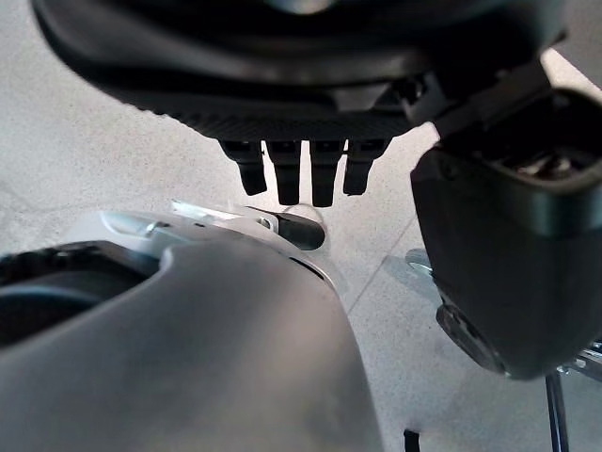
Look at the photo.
Operator: depth from camera for pixel (500, 411)
1. 44 centimetres
2. 65 centimetres
3. 98 centimetres
4. 147 centimetres
Robot: 2.
Operator: How far into the scene is pixel (501, 110), counting from the camera?
1. 9 centimetres
2. 15 centimetres
3. 5 centimetres
4. 3 centimetres
Robot: 3.
Operator: Give the 3D distance separating pixel (501, 110) and pixel (500, 411).
1. 39 centimetres
2. 84 centimetres
3. 57 centimetres
4. 124 centimetres
Robot: 2.
Operator: ok so pixel (312, 243) and pixel (250, 272), which one is further away from the camera in this shot
1. pixel (250, 272)
2. pixel (312, 243)
Robot: 2.
Operator: Which is nearer in depth, pixel (60, 19) or pixel (206, 154)?
1. pixel (60, 19)
2. pixel (206, 154)
Robot: 1.
Operator: Could you work out the distance between pixel (206, 154) and pixel (250, 272)?
1. 49 centimetres
2. 96 centimetres
Robot: 1.
Operator: Pixel (488, 414) and pixel (60, 19): distance?
1. 40 centimetres
2. 87 centimetres
Robot: 2.
Operator: Let me know the depth of pixel (488, 414).
1. 65 centimetres
2. 120 centimetres
3. 36 centimetres
4. 219 centimetres
Robot: 1.
